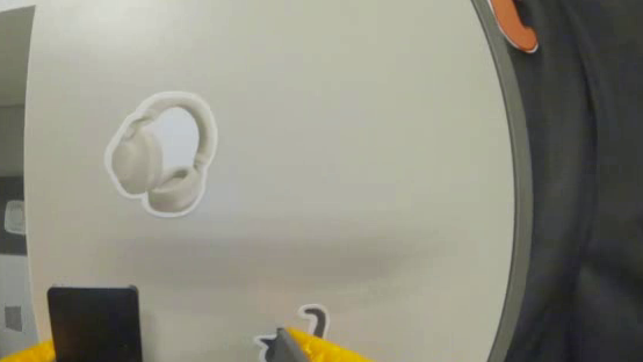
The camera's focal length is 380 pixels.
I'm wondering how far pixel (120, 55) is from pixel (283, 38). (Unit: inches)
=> 3.0 inches
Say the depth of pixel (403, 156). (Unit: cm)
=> 17.9 centimetres
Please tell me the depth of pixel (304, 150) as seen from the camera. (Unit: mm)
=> 161 millimetres
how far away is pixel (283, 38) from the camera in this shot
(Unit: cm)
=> 16.3 centimetres
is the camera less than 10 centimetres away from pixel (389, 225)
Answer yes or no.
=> no
